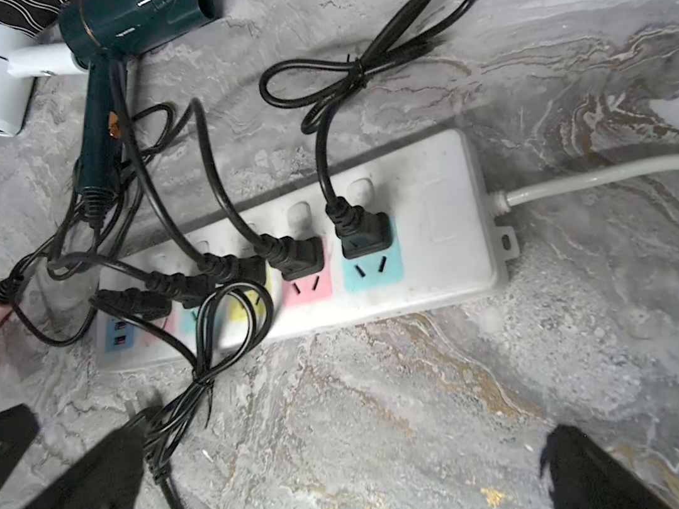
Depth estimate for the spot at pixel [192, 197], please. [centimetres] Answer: 34.7 centimetres
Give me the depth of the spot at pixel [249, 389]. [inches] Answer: 11.3 inches
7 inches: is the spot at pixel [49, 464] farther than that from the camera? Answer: Yep
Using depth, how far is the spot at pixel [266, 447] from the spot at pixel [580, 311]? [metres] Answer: 0.195 metres
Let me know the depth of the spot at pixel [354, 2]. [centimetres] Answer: 29.0 centimetres
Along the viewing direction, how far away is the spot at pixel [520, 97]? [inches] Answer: 8.7 inches
